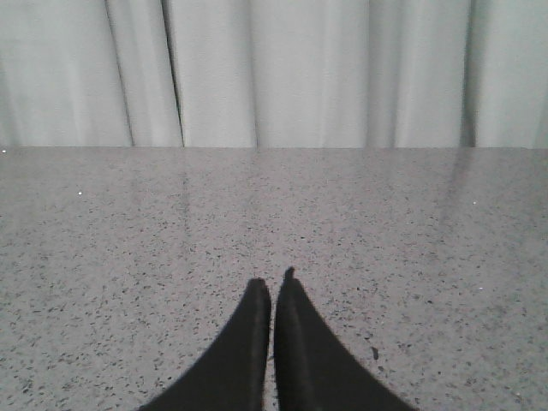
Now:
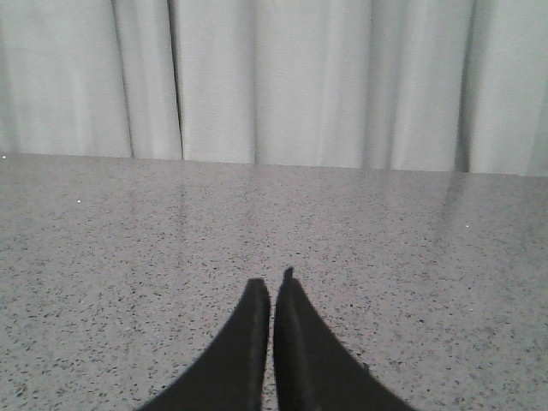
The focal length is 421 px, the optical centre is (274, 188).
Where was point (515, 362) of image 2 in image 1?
[528, 341]
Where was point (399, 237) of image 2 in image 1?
[405, 217]
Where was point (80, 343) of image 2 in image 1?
[85, 337]
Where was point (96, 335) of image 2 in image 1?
[100, 328]
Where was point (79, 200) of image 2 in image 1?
[80, 192]
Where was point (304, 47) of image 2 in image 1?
[302, 25]
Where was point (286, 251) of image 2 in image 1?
[290, 236]
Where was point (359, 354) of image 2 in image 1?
[367, 338]
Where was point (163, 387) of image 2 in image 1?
[169, 379]
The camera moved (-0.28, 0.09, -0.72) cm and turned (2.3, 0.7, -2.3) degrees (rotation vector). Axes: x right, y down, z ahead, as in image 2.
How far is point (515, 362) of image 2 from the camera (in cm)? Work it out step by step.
Match in image 1: (528, 341)
Lens distortion: small
Corrected for the turn = (528, 341) rotated by (-2.3, -0.7, 2.3) degrees = (518, 369)
Shift in y = 369 - 362 = 7 px, too small to triangulate
Depth ~ 24.7 cm
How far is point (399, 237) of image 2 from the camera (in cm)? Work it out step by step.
Match in image 1: (405, 217)
Lens distortion: small
Corrected for the turn = (405, 217) rotated by (-2.3, -0.7, 2.3) degrees = (398, 239)
Shift in y = 239 - 237 = 2 px, too small to triangulate
Depth ~ 40.2 cm
